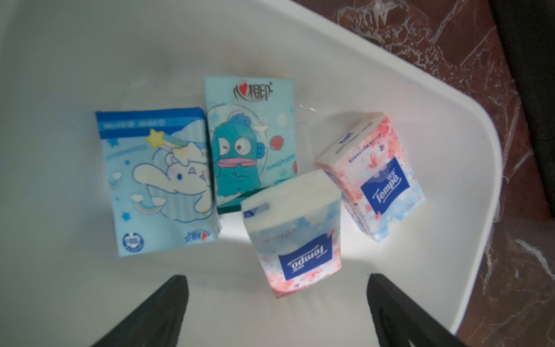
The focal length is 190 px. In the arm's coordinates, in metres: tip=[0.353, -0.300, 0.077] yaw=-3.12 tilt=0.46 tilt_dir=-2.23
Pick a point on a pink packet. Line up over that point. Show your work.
Pink packet: at (294, 234)
Spot straight below the gripper: (269, 265)
Offset right in the picture ~ 0.010 m
Offset up in the picture ~ 0.019 m
Picture right, in the arm's axes = (cos(yaw), sin(yaw)) = (cos(-3.12), sin(-3.12)) = (-1.000, -0.022)
Picture up, in the arm's axes = (-sin(yaw), cos(yaw)) = (0.022, -1.000)
Move = offset right * picture right + offset up * picture up = 0.010 * (-1.000, -0.022) + 0.019 * (0.022, -1.000) = (-0.010, -0.019) m
Target = tip + move = (0.353, -0.300) + (-0.010, -0.019) = (0.343, -0.319) m
Distance to move = sqrt((-0.010)**2 + (-0.019)**2) = 0.021 m
Lined up before the move (within 0.02 m)? 0.021 >= 0.02, so no
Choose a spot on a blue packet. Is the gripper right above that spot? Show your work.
Blue packet: at (156, 180)
Spot straight below the gripper: (269, 265)
Offset right in the picture ~ -0.057 m
Offset up in the picture ~ 0.045 m
Picture right, in the arm's axes = (cos(yaw), sin(yaw)) = (cos(-3.12), sin(-3.12)) = (-1.000, -0.022)
Picture up, in the arm's axes = (-sin(yaw), cos(yaw)) = (0.022, -1.000)
Move = offset right * picture right + offset up * picture up = -0.057 * (-1.000, -0.022) + 0.045 * (0.022, -1.000) = (0.058, -0.044) m
Target = tip + move = (0.353, -0.300) + (0.058, -0.044) = (0.411, -0.344) m
Distance to move = sqrt(0.058**2 + (-0.044)**2) = 0.073 m
Lined up (within 0.02 m)? 0.073 >= 0.02, so no
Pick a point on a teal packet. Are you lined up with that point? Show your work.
Teal packet: at (249, 138)
Spot straight below the gripper: (269, 265)
Offset right in the picture ~ -0.009 m
Offset up in the picture ~ 0.066 m
Picture right, in the arm's axes = (cos(yaw), sin(yaw)) = (cos(-3.12), sin(-3.12)) = (-1.000, -0.022)
Picture up, in the arm's axes = (-sin(yaw), cos(yaw)) = (0.022, -1.000)
Move = offset right * picture right + offset up * picture up = -0.009 * (-1.000, -0.022) + 0.066 * (0.022, -1.000) = (0.010, -0.066) m
Target = tip + move = (0.353, -0.300) + (0.010, -0.066) = (0.363, -0.366) m
Distance to move = sqrt(0.010**2 + (-0.066)**2) = 0.067 m
Lined up (within 0.02 m)? 0.067 >= 0.02, so no
